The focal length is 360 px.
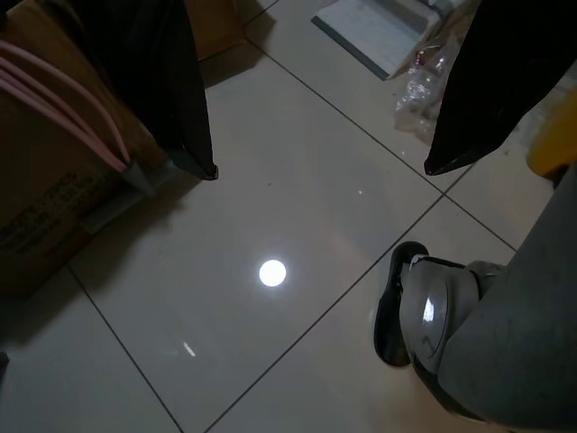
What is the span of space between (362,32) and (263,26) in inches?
9.03

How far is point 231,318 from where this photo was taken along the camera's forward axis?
0.615m

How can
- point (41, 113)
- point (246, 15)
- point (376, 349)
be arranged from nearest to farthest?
1. point (41, 113)
2. point (376, 349)
3. point (246, 15)

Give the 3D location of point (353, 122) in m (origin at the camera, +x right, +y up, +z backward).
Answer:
(0.129, 0.196, -0.700)

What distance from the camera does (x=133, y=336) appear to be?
61.7 cm

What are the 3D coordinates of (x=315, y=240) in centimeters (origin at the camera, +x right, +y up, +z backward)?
(4.9, -3.2, -64.4)

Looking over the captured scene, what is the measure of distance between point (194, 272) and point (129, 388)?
8.53 inches

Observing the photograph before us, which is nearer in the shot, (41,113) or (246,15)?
(41,113)

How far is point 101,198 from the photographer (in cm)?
59.5

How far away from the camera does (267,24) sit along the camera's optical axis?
2.643ft

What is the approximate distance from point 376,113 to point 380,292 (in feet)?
1.137

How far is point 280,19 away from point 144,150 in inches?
17.90

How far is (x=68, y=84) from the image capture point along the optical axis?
1.409 feet

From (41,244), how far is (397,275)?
1.882ft

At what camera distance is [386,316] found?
589 mm

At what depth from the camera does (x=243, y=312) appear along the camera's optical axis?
617 millimetres

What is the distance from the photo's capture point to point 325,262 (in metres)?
0.631

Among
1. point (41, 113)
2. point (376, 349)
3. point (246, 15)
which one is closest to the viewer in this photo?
point (41, 113)

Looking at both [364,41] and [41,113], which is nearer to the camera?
[41,113]

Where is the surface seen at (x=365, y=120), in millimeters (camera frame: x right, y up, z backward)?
(151, 199, -698)

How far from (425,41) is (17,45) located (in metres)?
0.658

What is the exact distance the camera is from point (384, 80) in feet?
2.416

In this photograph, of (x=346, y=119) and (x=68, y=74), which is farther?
(x=346, y=119)
